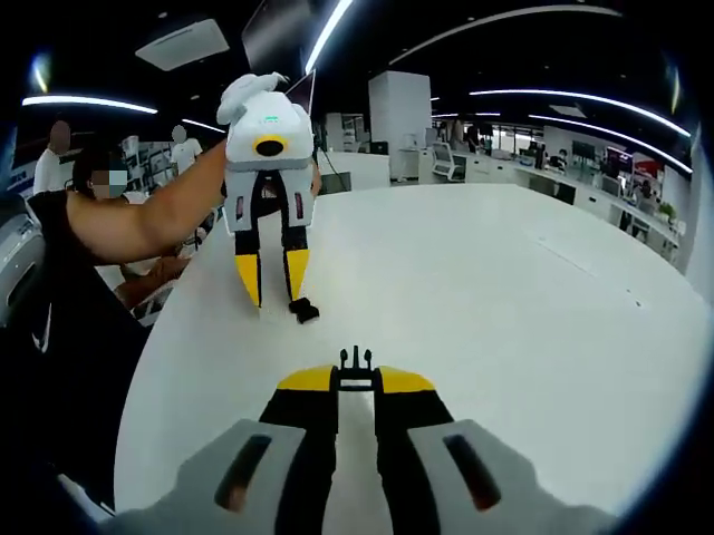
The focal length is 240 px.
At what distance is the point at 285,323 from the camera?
204mm

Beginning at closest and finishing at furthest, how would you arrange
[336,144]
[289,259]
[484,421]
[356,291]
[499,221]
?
1. [484,421]
2. [289,259]
3. [356,291]
4. [499,221]
5. [336,144]

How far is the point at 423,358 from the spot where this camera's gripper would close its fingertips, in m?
0.05

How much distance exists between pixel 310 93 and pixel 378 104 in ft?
15.54

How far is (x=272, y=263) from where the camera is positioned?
12.20 inches

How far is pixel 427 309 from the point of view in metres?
0.21

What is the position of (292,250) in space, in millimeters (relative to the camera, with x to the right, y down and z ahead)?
(-57, -14, 208)

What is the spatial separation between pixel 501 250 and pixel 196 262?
493 millimetres

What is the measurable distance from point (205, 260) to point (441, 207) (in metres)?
0.49

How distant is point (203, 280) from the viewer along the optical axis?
0.28m

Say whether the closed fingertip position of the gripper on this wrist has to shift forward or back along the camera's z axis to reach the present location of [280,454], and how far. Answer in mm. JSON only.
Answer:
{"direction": "back", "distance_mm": 82}

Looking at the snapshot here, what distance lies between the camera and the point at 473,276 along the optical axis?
248 millimetres

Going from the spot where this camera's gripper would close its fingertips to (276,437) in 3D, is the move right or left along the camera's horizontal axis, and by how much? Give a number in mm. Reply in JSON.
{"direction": "left", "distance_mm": 35}

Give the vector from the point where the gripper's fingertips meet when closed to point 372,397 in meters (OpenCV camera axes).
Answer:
(-0.001, 0.032, 0.009)

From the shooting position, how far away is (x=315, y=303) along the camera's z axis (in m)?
0.23

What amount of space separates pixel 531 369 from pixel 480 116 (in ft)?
20.15

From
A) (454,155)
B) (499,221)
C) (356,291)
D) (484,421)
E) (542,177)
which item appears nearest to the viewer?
(484,421)

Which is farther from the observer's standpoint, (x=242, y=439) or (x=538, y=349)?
(x=538, y=349)

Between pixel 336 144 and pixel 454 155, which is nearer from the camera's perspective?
pixel 454 155

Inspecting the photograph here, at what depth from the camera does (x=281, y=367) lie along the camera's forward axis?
161 mm

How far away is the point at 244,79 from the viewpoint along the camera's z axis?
0.426 feet

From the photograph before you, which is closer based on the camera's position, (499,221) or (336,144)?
(499,221)

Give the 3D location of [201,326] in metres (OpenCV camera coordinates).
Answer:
(-0.161, 0.064, 0.200)

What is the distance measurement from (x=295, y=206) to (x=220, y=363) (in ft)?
0.51

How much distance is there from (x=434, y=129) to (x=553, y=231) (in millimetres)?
4006

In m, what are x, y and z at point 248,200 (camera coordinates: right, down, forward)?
(-0.098, -0.060, 0.192)

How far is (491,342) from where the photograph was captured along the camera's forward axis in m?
0.16
